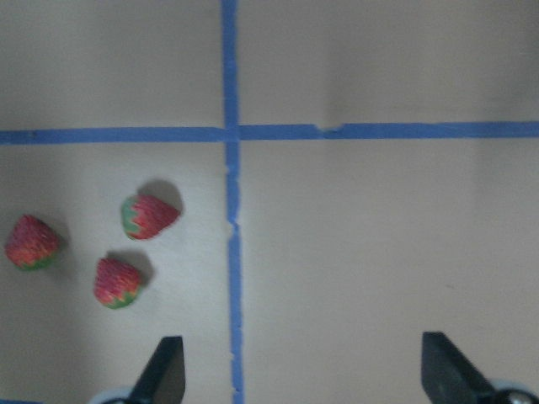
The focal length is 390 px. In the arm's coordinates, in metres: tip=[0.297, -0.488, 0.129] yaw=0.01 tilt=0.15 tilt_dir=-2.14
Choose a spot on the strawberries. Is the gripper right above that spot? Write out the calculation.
Strawberries: pixel (148, 215)
Going straight down, the gripper lands at: (303, 247)
Error right in the image ~ -0.098 m
Error up in the image ~ 0.031 m
Image right, in the arm's axes = (cos(yaw), sin(yaw)) = (cos(0.01), sin(0.01)) = (1.000, 0.010)
Image up, in the arm's axes = (-sin(yaw), cos(yaw)) = (-0.010, 1.000)
Move = error right * image right + error up * image up = -0.098 * (1.000, 0.010) + 0.031 * (-0.010, 1.000) = (-0.098, 0.030) m
New position = tip + move = (0.297, -0.488) + (-0.098, 0.030) = (0.199, -0.458) m
Length of the move = sqrt((-0.098)**2 + 0.030**2) = 0.102 m
Lined up (within 0.02 m)? 0.102 >= 0.02, so no
